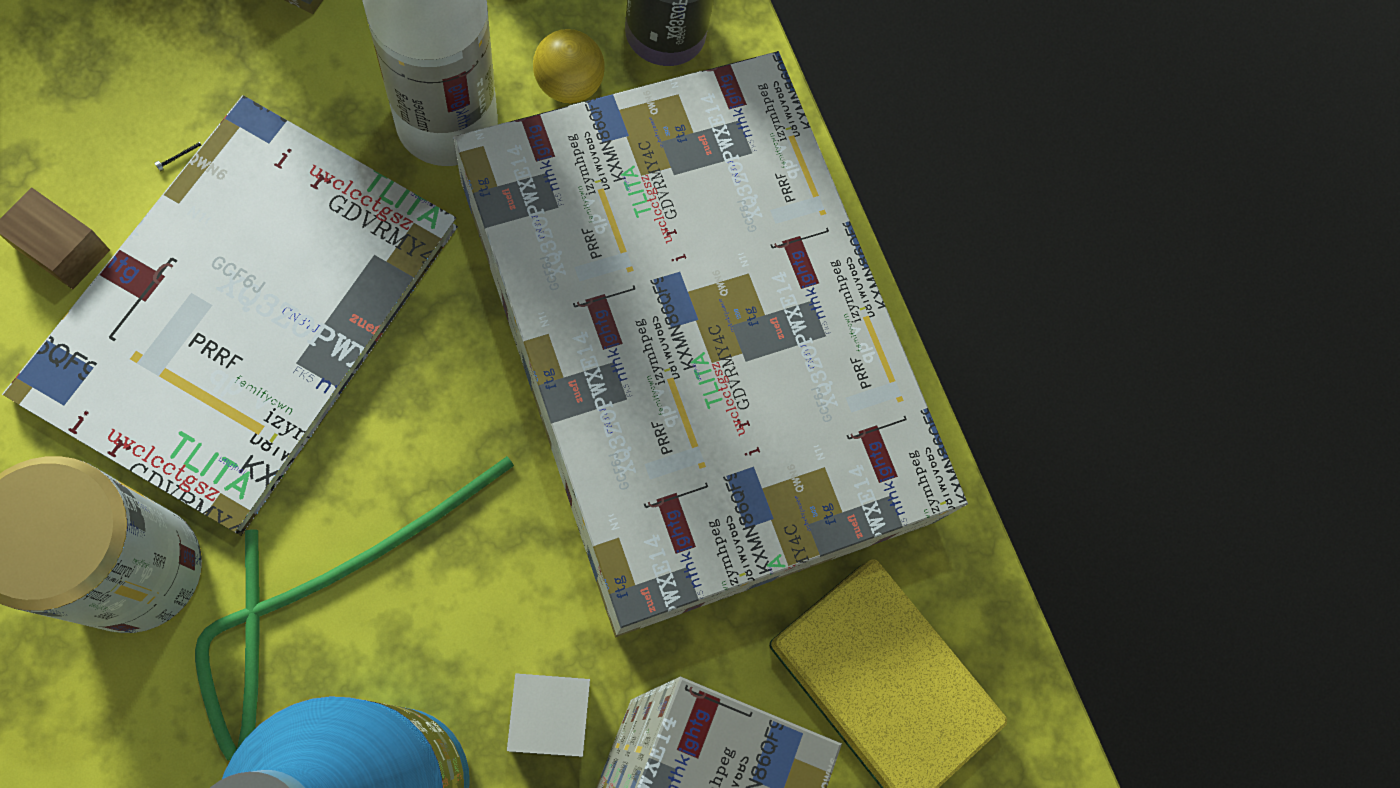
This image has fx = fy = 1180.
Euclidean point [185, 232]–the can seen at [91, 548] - 22.0 centimetres
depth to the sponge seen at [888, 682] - 61.9 centimetres
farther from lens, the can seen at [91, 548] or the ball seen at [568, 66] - The ball
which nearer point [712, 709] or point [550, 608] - Point [712, 709]
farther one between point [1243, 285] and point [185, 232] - Point [1243, 285]
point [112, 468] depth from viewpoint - 62.8 centimetres
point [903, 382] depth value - 63.1 centimetres
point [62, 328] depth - 63.2 centimetres
